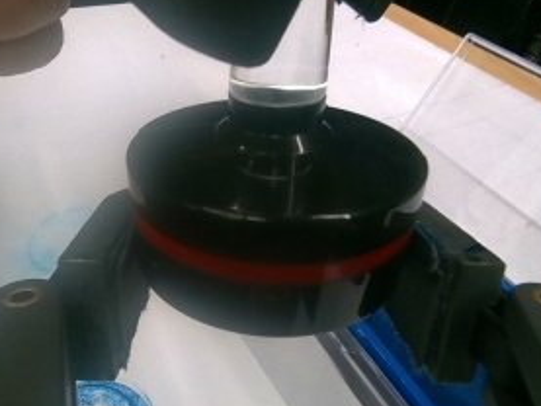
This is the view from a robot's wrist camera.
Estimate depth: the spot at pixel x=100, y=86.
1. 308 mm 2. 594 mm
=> 1
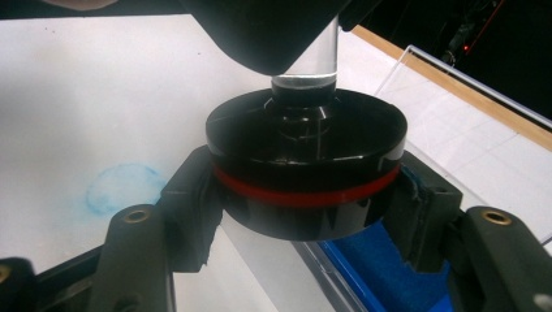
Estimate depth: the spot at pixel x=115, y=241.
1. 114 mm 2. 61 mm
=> 2
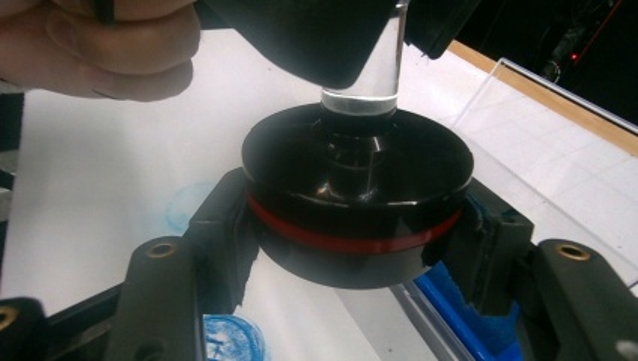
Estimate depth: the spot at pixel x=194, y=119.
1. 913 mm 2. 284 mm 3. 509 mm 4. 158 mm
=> 2
